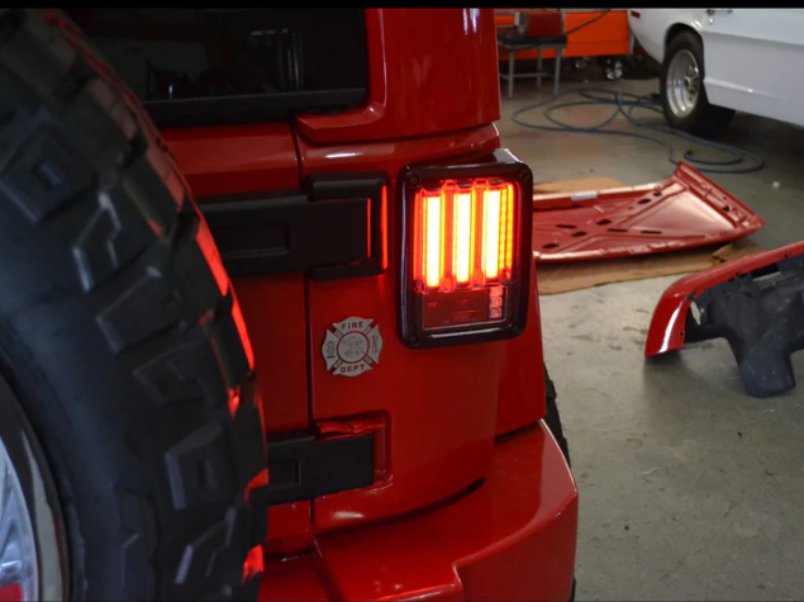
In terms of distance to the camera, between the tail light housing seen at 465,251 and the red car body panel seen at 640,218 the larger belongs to the red car body panel.
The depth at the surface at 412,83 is 2.16 metres.
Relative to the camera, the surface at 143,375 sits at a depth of 1.96 metres.
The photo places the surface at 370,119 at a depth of 2.16 metres.
